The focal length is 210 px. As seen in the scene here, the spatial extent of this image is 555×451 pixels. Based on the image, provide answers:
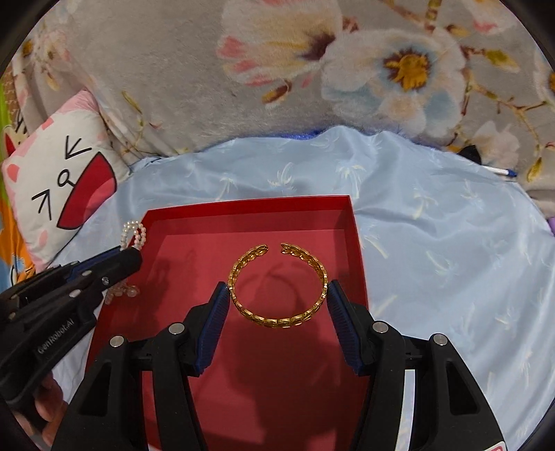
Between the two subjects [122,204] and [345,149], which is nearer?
[345,149]

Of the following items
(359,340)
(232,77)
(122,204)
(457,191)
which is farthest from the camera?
(122,204)

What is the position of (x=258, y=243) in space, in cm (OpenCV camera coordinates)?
(-2.3, 1.1, 23.7)

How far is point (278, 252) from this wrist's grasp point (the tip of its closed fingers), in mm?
98

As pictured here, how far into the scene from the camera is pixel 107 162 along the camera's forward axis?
349mm

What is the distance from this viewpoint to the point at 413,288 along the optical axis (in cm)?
17.2

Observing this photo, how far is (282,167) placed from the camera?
279 mm

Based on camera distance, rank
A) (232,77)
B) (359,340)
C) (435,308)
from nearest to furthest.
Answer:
(359,340)
(435,308)
(232,77)

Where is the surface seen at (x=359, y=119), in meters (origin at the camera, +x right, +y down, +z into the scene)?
(0.125, -0.176, 0.282)

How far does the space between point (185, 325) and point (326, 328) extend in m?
0.129

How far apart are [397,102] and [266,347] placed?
34.6cm

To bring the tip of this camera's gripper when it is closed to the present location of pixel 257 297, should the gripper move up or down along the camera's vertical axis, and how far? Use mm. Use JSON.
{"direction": "down", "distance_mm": 24}

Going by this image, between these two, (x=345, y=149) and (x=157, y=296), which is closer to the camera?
(x=157, y=296)

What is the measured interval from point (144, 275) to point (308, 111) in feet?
1.077

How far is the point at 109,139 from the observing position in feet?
1.242

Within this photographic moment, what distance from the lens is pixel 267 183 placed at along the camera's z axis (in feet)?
0.892

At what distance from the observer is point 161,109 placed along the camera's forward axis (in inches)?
12.25

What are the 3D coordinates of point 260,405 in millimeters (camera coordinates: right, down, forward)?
(-15, 140, 133)

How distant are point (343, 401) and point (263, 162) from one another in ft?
0.984

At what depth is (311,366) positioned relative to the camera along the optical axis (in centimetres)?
14.9

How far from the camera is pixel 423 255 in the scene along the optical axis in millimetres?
189

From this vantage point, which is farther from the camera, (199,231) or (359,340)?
(199,231)

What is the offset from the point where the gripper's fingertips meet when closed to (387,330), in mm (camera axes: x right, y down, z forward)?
(40, 0, -61)

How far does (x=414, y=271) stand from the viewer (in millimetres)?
182

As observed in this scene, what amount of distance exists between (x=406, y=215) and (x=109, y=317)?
0.341m

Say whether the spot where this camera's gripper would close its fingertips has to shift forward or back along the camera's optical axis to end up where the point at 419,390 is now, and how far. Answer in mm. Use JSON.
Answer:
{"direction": "back", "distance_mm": 80}

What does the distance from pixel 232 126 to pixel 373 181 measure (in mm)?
258
